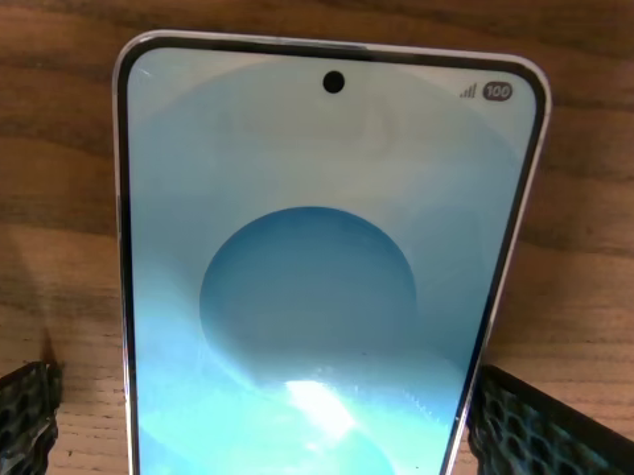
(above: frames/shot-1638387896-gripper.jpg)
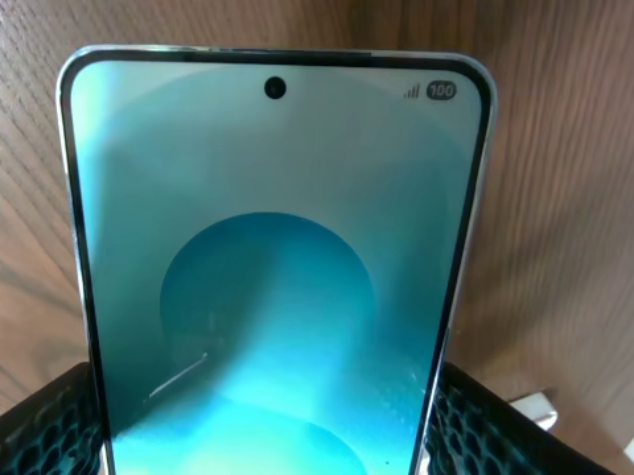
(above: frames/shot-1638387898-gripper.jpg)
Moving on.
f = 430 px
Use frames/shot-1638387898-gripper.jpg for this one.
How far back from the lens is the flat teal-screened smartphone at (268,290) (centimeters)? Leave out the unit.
8.3
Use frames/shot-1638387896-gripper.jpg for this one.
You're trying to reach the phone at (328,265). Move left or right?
right
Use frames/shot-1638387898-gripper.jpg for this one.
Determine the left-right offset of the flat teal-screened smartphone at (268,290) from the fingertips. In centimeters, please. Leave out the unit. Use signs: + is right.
0.3
